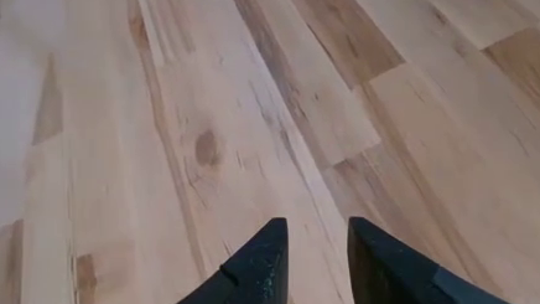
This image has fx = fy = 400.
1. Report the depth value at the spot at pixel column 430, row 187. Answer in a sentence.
The depth of the spot at pixel column 430, row 187 is 227 mm.
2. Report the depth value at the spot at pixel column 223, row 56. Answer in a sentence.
The depth of the spot at pixel column 223, row 56 is 339 mm.
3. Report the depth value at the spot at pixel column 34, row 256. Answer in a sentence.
The depth of the spot at pixel column 34, row 256 is 291 mm.
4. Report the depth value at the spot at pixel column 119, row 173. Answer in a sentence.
The depth of the spot at pixel column 119, row 173 is 307 mm.
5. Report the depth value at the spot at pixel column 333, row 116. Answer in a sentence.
The depth of the spot at pixel column 333, row 116 is 274 mm.
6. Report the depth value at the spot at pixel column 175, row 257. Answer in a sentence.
The depth of the spot at pixel column 175, row 257 is 255 mm.
